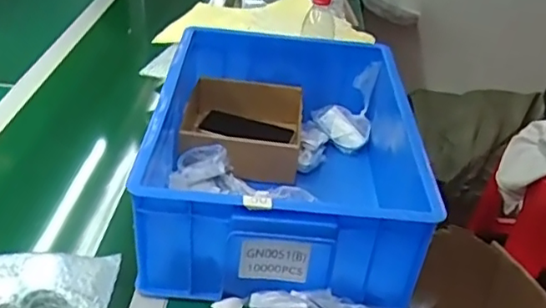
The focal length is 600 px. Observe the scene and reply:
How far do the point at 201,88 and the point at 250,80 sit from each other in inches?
3.34

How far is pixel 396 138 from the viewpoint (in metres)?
0.95

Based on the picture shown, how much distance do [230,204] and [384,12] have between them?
3.978 feet

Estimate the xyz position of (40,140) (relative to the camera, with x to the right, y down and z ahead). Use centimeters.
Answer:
(-57.6, -3.3, 148.7)

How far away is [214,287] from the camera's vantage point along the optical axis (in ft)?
2.35

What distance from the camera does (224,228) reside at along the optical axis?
65.5cm

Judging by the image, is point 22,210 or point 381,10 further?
point 381,10

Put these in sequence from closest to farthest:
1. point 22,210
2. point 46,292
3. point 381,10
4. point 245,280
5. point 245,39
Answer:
1. point 46,292
2. point 245,280
3. point 245,39
4. point 22,210
5. point 381,10

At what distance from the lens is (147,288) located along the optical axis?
0.72 m

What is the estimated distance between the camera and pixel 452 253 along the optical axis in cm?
135.7

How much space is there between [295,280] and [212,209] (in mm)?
148

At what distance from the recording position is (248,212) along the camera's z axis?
637 millimetres

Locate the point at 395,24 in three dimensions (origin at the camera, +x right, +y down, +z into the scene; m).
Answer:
(0.351, -0.372, 1.730)

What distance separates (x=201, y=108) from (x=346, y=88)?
0.26 metres

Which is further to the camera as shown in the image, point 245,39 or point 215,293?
point 245,39

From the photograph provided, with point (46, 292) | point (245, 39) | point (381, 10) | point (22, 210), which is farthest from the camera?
point (381, 10)

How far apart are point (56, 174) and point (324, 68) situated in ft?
2.78

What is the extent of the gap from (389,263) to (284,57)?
43.3 centimetres

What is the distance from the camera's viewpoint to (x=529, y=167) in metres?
1.39

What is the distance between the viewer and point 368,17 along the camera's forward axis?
169.2cm

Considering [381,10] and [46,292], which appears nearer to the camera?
[46,292]

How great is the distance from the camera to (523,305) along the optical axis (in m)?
1.29

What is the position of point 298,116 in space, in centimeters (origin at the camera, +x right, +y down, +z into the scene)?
(4.4, -6.5, 104.3)
